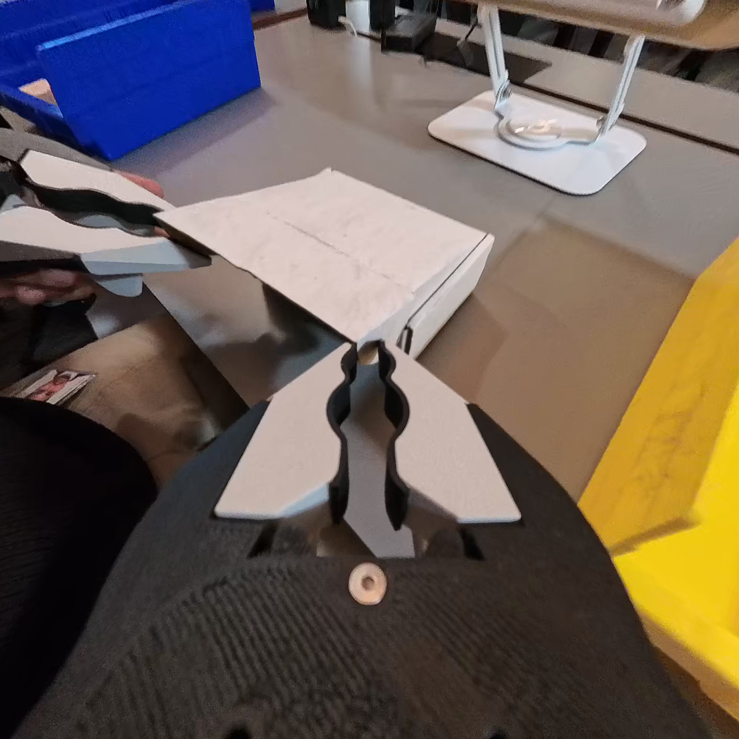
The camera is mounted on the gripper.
Operator: What is the distance between the surface at <84, 501> and the white document stand seen at <540, 147>, measured point to point? Roughly is fine.
Robot: 55 centimetres
Operator: From where the camera stands, is the white document stand seen at <540, 147> or the surface at <600, 711> closer?
Robot: the surface at <600, 711>
Operator: Work out how much farther the surface at <176, 97> lies from the camera than the surface at <84, 501> does. Roughly is fine.
Robot: 19 centimetres
Operator: Seen from the camera, which is farther off, the surface at <115, 183> or the surface at <402, 13>?
Robot: the surface at <402, 13>
